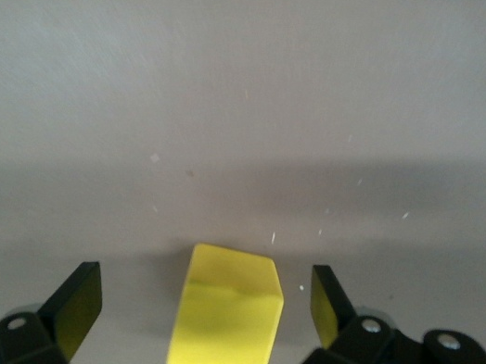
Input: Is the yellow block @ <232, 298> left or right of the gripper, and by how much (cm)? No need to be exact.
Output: right by 1
